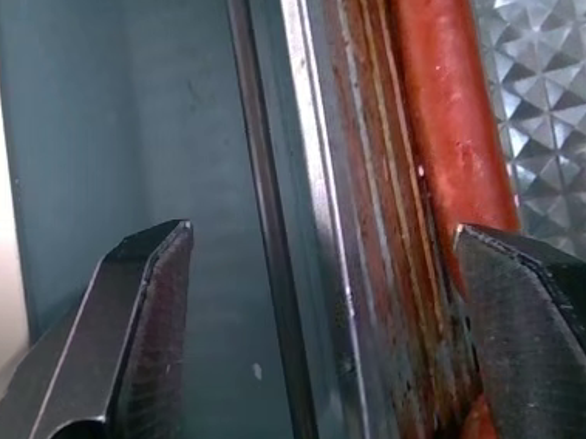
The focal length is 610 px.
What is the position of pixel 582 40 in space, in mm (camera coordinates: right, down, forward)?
(99, -61, 217)

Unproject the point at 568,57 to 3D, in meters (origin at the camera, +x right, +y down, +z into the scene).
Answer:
(0.095, -0.056, 0.219)

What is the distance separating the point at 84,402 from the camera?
0.06m

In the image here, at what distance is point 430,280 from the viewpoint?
0.435ft

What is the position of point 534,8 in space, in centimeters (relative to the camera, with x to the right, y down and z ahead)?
(8.5, -7.5, 22.2)

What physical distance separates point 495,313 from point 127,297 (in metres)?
0.05

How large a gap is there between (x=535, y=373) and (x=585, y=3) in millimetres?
180

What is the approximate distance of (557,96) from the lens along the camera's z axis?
22.0 cm

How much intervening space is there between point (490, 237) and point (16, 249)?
76 mm

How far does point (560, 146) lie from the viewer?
0.724ft

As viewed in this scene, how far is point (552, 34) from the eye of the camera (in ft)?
0.72

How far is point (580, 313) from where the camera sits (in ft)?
0.24

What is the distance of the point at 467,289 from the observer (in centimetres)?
11.2

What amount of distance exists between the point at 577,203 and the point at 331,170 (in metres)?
0.15

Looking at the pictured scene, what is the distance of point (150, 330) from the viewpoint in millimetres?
74

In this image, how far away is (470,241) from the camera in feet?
0.35
